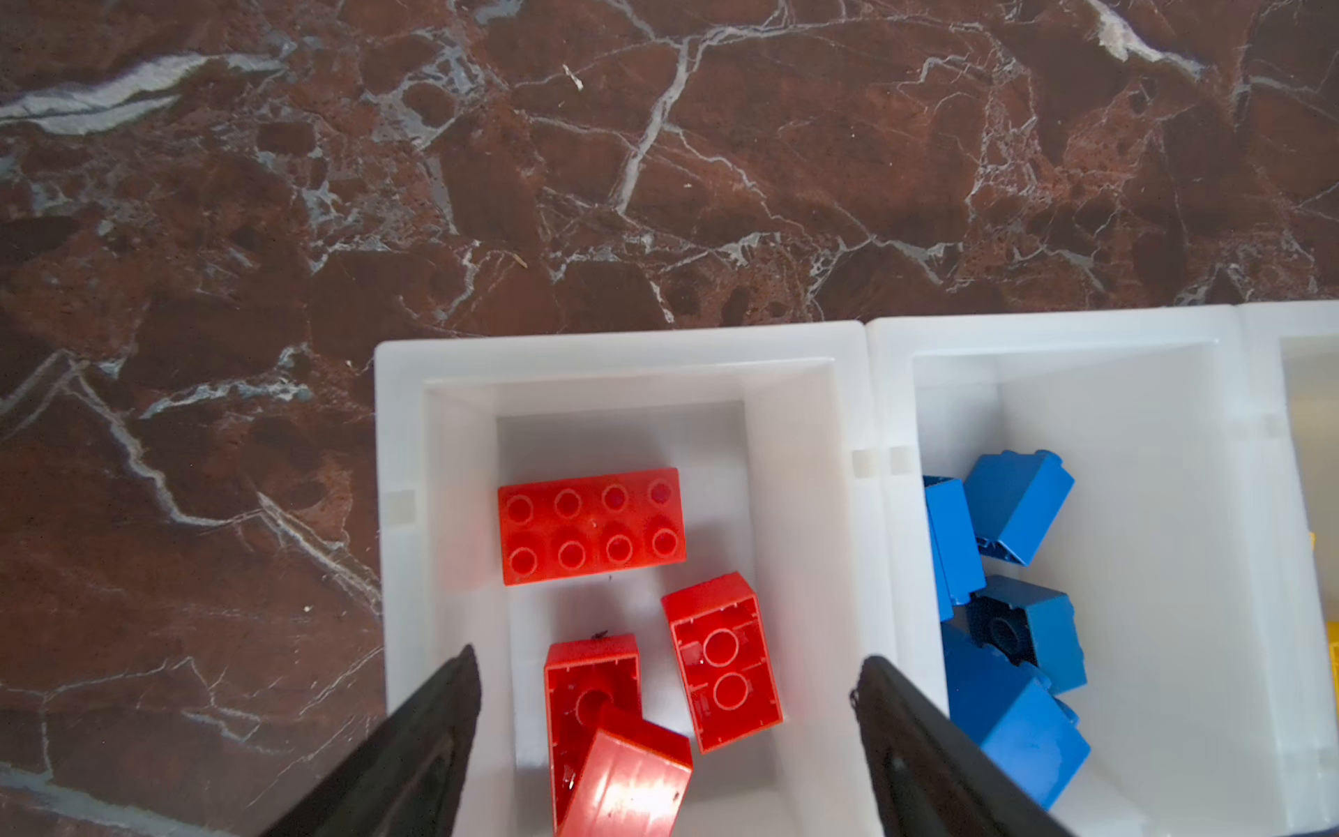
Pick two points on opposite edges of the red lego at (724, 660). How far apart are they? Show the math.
Physical size ≈ 3.1 cm
Edges: (680, 672), (766, 650)
Size in pixels = sqrt((766 - 680)^2 + (672 - 650)^2) = 89 px
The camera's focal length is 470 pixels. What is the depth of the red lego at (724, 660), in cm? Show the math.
Depth = focal length * physical size / size in pixels = 470 * 3.1 / 89 = 16.4 cm
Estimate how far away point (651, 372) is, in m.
0.114
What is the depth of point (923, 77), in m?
0.225
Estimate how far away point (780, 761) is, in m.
0.178
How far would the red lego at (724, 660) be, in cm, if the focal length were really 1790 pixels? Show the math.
Depth = focal length * physical size / size in pixels = 1790 * 3.1 / 89 = 62.3 cm
